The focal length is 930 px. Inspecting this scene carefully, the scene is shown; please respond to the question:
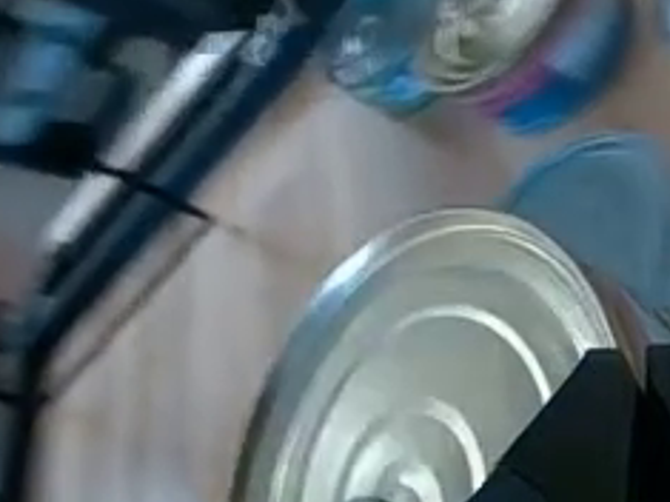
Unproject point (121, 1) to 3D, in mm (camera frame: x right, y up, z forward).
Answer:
(-49, 60, 236)

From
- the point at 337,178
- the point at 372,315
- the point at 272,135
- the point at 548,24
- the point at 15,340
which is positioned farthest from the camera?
the point at 15,340

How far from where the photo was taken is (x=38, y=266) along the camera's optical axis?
2.586ft

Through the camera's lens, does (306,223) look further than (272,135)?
No

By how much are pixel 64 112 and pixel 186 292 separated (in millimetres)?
320

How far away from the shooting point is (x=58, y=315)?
2.353ft

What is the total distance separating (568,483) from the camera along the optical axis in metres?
0.069

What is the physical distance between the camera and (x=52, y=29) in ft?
0.826

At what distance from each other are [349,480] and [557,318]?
4.8 cm

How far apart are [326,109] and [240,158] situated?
0.294 ft

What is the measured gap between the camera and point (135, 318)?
63.4 cm

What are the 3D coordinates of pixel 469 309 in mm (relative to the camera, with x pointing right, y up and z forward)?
(21, -9, 142)

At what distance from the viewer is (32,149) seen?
277 millimetres

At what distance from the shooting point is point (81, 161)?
28.4 cm

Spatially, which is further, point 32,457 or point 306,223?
point 32,457

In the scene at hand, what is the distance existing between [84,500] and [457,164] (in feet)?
1.008

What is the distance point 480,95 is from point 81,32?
6.05 inches

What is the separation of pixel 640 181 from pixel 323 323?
0.448ft

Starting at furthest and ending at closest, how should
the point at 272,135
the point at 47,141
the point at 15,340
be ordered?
1. the point at 15,340
2. the point at 272,135
3. the point at 47,141

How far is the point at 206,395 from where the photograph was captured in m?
0.507

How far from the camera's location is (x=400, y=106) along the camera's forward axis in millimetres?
454

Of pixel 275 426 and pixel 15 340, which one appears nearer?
pixel 275 426

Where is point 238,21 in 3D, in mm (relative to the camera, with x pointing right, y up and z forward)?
(-19, 47, 198)
